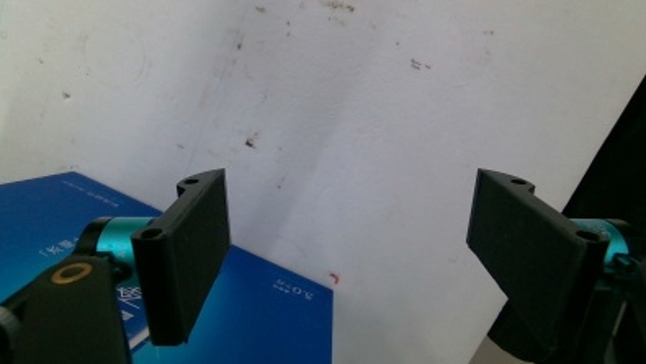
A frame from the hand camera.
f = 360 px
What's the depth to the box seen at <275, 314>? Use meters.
0.238

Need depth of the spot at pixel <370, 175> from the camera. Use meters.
0.290

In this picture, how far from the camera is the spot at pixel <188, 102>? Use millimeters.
284

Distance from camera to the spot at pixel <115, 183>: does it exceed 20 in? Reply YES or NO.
NO

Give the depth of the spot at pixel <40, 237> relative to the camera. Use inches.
7.9

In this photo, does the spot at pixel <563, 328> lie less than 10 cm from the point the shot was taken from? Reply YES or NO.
YES

